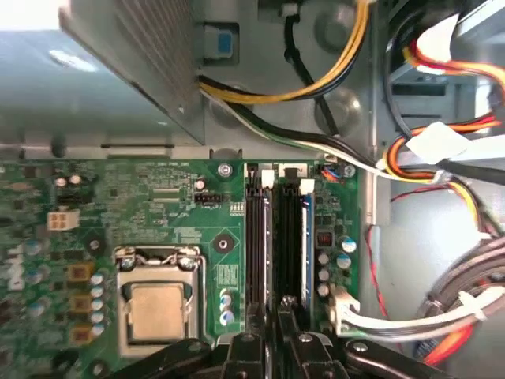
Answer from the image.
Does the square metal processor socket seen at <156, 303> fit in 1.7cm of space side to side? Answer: No
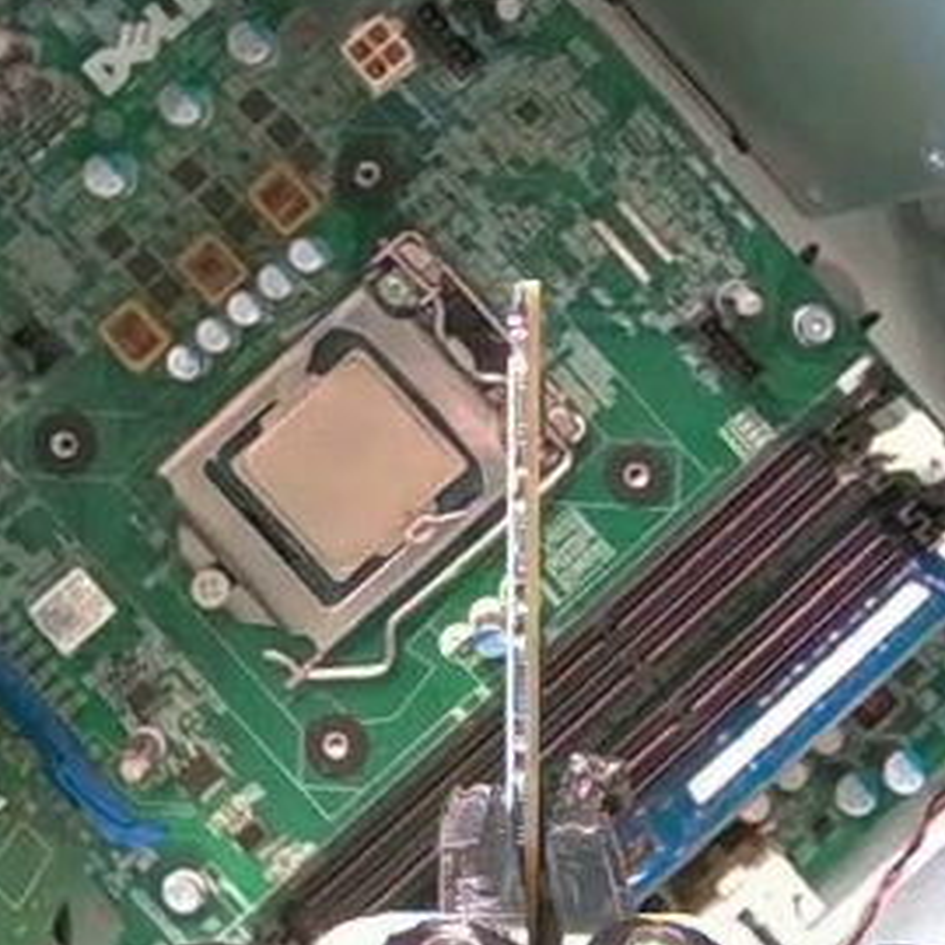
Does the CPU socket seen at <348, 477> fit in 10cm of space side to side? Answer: Yes
